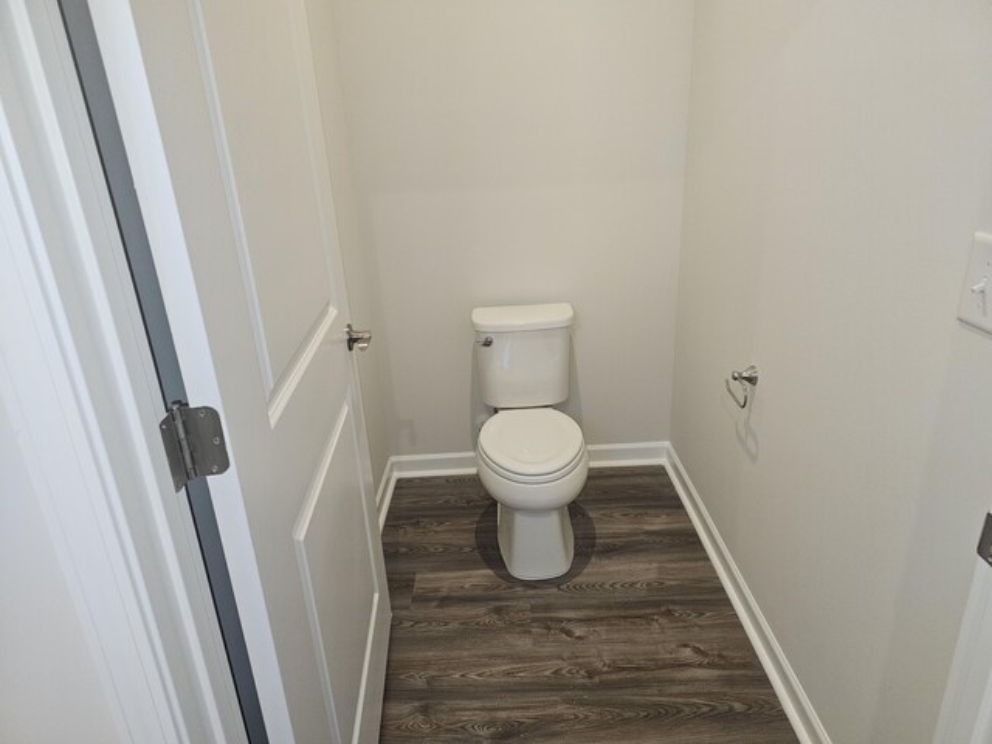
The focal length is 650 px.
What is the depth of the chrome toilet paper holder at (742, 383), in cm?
173.1
